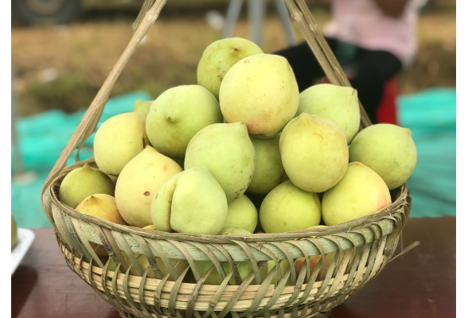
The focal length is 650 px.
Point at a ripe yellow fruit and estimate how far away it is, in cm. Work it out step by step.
Position in the image: (142, 185)
Edge pixels: (125, 220), (157, 152)
Size in the image = √((157 - 125)² + (220 - 152)²) = 75 px
True size ≈ 7.0 cm
Distance = focal length · true size / size in the image = 650 · 7.0 / 75 = 60.7 cm
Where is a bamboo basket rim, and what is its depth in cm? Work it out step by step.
Position in the image: (235, 238)
Edge pixels: (53, 199), (407, 215)
Size in the image = √((407 - 53)² + (215 - 199)²) = 354 px
True size ≈ 28.9 cm
Distance = focal length · true size / size in the image = 650 · 28.9 / 354 = 53.1 cm
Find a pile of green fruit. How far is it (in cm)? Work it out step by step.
Position in the image: (240, 155)
Edge pixels: (64, 179), (412, 141)
Size in the image = √((412 - 64)² + (179 - 141)²) = 350 px
True size ≈ 32.8 cm
Distance = focal length · true size / size in the image = 650 · 32.8 / 350 = 60.9 cm
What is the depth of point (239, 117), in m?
0.610
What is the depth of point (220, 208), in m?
0.541
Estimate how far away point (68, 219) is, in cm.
55.5
